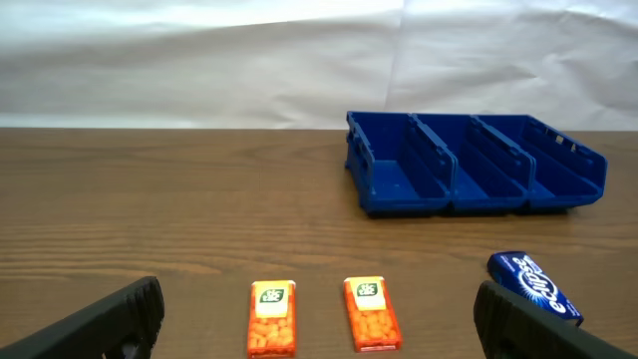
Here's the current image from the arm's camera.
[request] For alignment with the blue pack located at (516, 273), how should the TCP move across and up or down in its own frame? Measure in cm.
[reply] Shift 17.9 centimeters right and 13.6 centimeters down.
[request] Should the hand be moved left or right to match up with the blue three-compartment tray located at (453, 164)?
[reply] Right!
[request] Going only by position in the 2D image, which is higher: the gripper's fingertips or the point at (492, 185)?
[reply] In the 2D image, the point at (492, 185) appears higher than the gripper's fingertips.
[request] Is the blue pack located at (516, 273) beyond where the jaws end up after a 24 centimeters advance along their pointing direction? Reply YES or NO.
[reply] NO
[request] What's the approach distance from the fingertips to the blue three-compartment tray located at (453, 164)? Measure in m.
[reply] Estimated 0.277 meters.
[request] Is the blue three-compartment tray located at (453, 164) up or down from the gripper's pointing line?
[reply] Move the gripper down.
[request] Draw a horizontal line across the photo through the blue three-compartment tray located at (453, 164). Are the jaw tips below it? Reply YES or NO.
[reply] YES.
